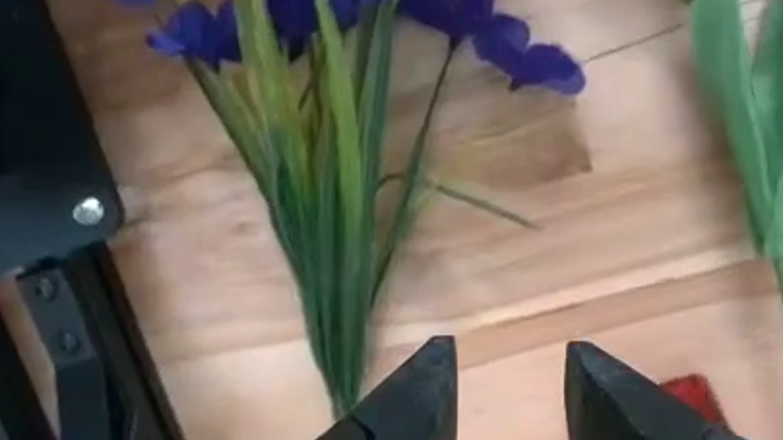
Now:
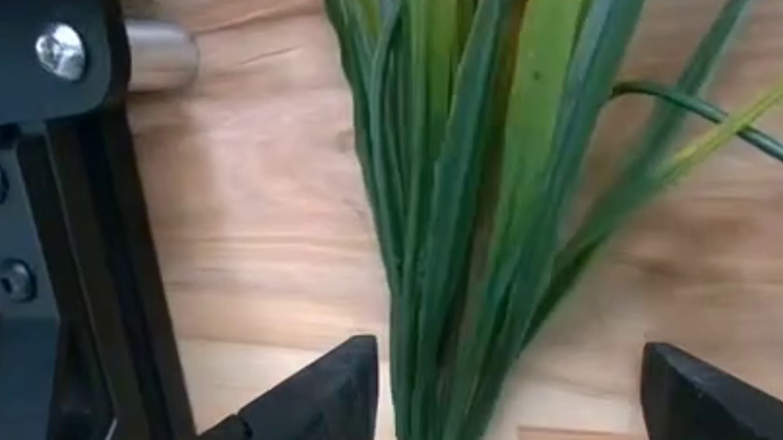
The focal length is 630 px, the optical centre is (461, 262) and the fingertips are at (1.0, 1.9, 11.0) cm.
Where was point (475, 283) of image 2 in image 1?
[343, 283]
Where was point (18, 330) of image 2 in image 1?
[73, 370]
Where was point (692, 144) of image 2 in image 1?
[414, 197]
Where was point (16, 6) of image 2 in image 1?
[57, 192]
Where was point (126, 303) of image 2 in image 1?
[125, 346]
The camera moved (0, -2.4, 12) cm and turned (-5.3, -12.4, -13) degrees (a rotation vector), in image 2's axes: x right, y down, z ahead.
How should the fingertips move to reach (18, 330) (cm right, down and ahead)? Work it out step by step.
In image 1: (73, 370)
Lens distortion: small
Corrected for the turn = (73, 370) rotated by (5.3, 12.4, 13) degrees = (236, 237)
Disparity in x = 236 - 18 = 218 px
Pixels from centre = 236 - 461 = -225 px
Depth = (focal length * move right - pixels from centre * move ahead) / disparity = (630 * 0 - (-225) * 12) / 218 = (0 - (-2700)) / 218 = 2700 / 218 = 12.4 cm
Right of the camera = (x - centre x) * depth / focal length = (18 - 461) * 12.4 / 630 = -8.7 cm
Down from the camera = (y - centre y) * depth / focal length = (330 - 262) * 12.4 / 630 = 1.3 cm
From the fingertips = (right, down, depth) - fingertips = (-8.7, 1.3, 12.4) - (1.0, 1.9, 11.0) = (-9.7, -0.6, 1.4) cm
Between the fingers? no
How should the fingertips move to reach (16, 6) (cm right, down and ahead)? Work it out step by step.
In image 1: (57, 192)
Lens distortion: small
Corrected for the turn = (57, 192) rotated by (5.3, 12.4, 13) degrees = (251, 75)
Disparity in x = 251 - 16 = 235 px
Pixels from centre = 251 - 461 = -210 px
Depth = (focal length * move right - pixels from centre * move ahead) / disparity = (630 * 0 - (-210) * 12) / 235 = (0 - (-2520)) / 235 = 2520 / 235 = 10.7 cm
Right of the camera ~ -7.7 cm
Down from the camera ~ -4.4 cm
From the fingertips = (right, down, depth) - fingertips = (-7.7, -4.4, 10.7) - (1.0, 1.9, 11.0) = (-8.7, -6.3, -0.3) cm
Between the fingers? no
